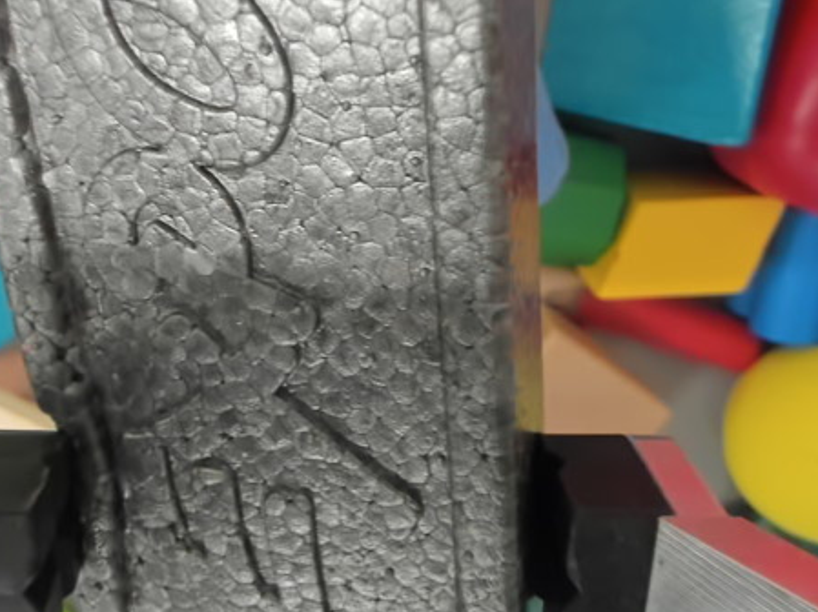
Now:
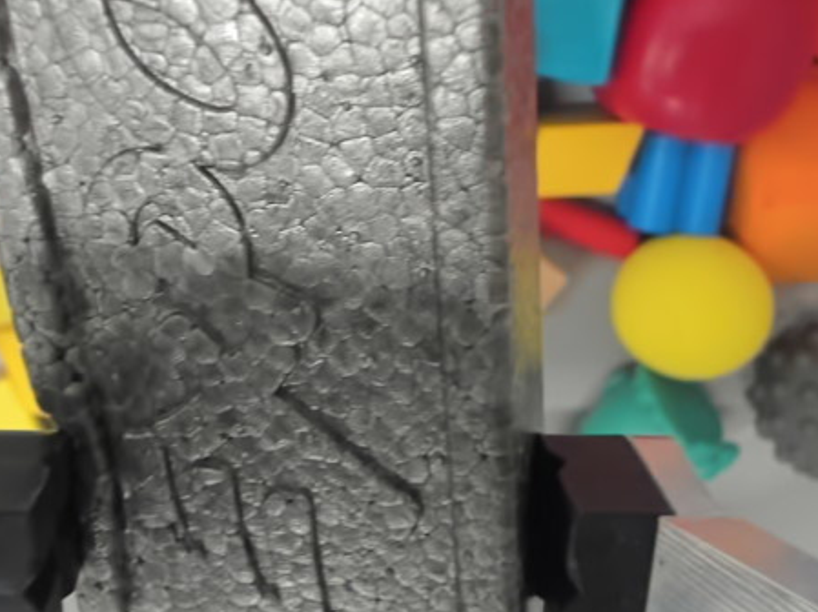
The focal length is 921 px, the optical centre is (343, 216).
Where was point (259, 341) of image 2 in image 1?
moved
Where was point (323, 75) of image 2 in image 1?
moved
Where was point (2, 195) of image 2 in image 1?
moved
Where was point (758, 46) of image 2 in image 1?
out of view
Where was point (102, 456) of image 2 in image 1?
moved
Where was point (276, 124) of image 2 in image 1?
moved
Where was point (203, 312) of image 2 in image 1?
moved
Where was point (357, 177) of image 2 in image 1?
moved
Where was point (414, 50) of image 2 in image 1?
moved
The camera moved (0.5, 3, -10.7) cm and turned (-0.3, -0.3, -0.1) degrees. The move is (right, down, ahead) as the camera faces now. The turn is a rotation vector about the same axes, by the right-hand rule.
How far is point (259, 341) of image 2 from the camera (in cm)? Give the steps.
Match in image 1: it moved, so can't triangulate
Estimated depth ~ 13.0 cm
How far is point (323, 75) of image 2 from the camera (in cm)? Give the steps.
Match in image 1: it moved, so can't triangulate
Estimated depth ~ 11.4 cm
